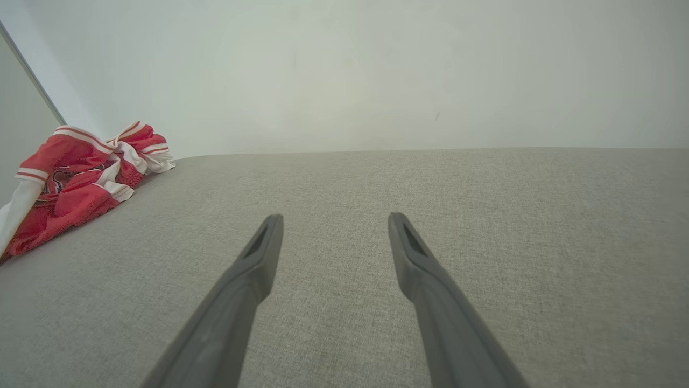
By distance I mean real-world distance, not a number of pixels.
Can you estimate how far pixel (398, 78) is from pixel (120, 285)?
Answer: around 488 mm
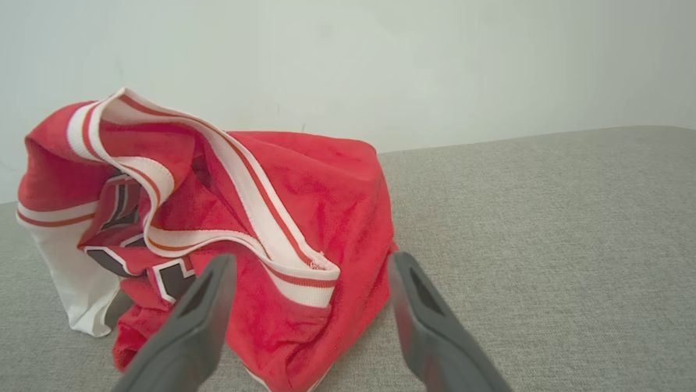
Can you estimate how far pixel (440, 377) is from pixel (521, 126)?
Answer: around 597 mm
